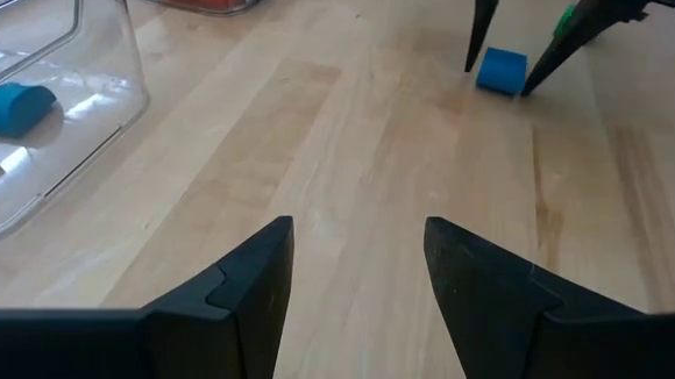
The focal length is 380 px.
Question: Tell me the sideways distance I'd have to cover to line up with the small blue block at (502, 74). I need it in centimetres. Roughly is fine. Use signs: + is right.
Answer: 12

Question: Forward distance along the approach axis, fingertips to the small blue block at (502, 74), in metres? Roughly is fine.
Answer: 0.18

